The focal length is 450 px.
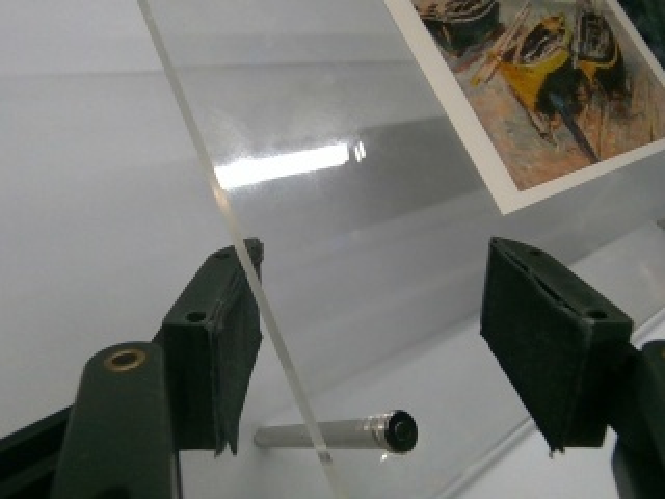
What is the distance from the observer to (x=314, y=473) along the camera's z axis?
0.139 meters

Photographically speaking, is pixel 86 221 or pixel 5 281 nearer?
pixel 5 281

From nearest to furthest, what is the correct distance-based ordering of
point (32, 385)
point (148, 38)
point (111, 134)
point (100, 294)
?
point (32, 385)
point (100, 294)
point (111, 134)
point (148, 38)

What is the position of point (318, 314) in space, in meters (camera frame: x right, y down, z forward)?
(-0.005, 0.025, 0.169)

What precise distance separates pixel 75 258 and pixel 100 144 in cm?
6.0

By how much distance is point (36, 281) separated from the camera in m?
0.146

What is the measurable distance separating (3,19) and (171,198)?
0.138 meters

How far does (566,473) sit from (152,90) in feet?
0.808

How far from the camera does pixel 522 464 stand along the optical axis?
0.538ft

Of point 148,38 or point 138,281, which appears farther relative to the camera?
point 148,38

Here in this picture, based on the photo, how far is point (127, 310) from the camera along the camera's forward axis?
150mm

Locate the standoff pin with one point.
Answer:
(341,431)

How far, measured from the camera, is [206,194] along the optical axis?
0.193 metres

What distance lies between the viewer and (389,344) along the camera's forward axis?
17.6 cm

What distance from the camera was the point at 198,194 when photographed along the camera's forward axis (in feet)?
0.629

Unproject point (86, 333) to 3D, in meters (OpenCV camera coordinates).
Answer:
(-0.078, 0.027, 0.141)

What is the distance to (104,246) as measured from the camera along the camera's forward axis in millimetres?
162

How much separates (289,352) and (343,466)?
4.0 cm
